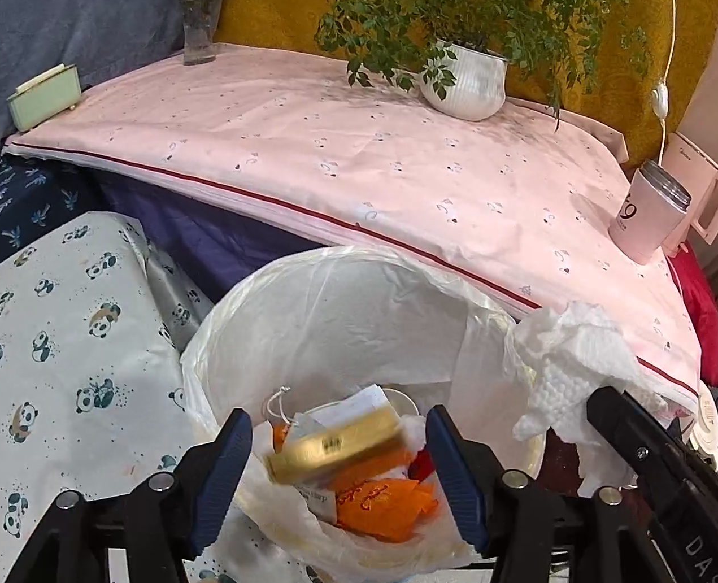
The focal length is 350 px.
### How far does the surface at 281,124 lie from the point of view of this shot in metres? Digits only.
0.438

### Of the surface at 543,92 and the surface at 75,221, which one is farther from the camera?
surface at 543,92

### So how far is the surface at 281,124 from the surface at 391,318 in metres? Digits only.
0.310

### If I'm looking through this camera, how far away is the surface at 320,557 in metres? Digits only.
0.140

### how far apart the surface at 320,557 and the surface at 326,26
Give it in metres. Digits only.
0.711

